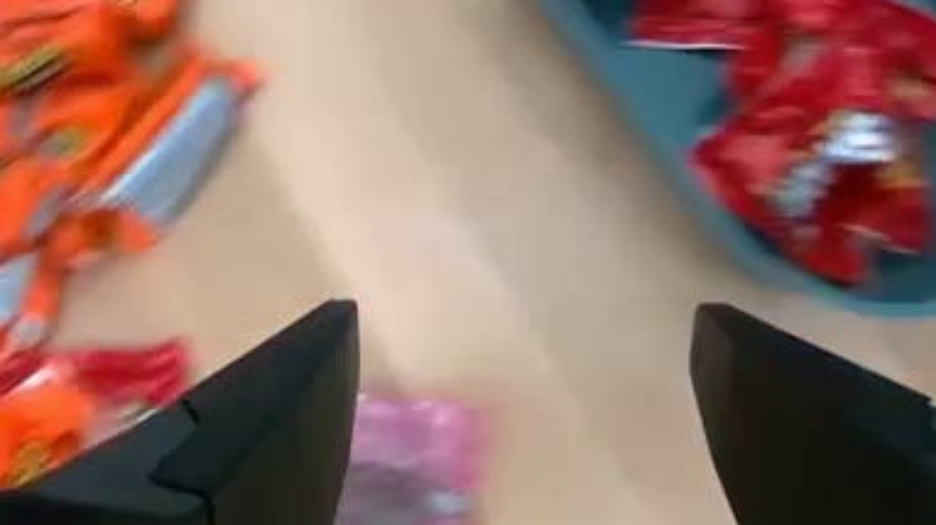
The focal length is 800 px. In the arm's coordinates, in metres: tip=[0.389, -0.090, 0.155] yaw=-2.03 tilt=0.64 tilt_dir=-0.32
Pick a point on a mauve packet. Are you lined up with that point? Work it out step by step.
Mauve packet: at (403, 479)
Where the gripper would land, going straight down: (536, 373)
Offset right in the picture: about -0.044 m
Offset up in the picture: about -0.033 m
Picture right, in the arm's axes = (cos(yaw), sin(yaw)) = (cos(-2.03), sin(-2.03)) = (-0.443, -0.896)
Picture up, in the arm's axes = (-sin(yaw), cos(yaw)) = (0.896, -0.443)
Move = offset right * picture right + offset up * picture up = -0.044 * (-0.443, -0.896) + (-0.033) * (0.896, -0.443) = (-0.010, 0.054) m
New position = tip + move = (0.389, -0.090) + (-0.010, 0.054) = (0.379, -0.036) m
Distance to move = sqrt((-0.010)^2 + 0.054^2) = 0.055 m
Lined up (within 0.02 m)? 0.055 >= 0.02, so no
